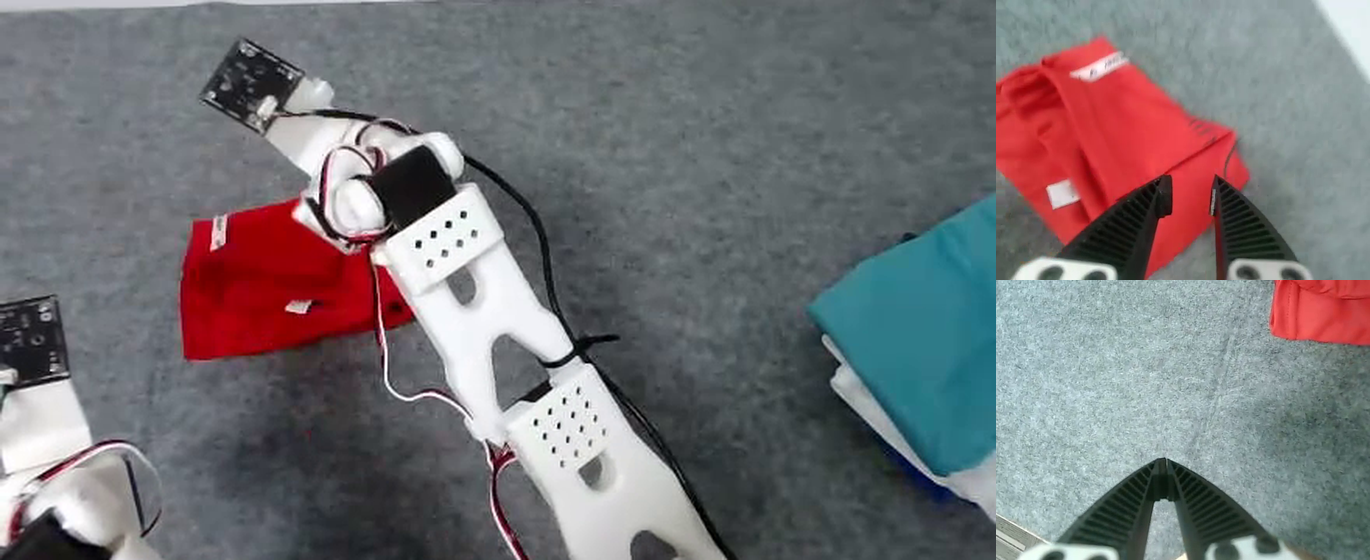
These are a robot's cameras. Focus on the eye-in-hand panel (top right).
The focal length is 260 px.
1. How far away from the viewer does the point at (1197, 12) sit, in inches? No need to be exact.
The depth is 10 in.
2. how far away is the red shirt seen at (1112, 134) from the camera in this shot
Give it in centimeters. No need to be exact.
The camera is 19 cm from the red shirt seen at (1112, 134).
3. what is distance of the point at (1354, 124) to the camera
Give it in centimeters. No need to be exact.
Somewhere near 28 cm.
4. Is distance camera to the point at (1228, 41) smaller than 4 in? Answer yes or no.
No.
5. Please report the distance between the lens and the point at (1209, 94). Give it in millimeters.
241 mm.
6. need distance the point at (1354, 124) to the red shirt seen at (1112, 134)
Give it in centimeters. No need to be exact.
Just about 24 cm.
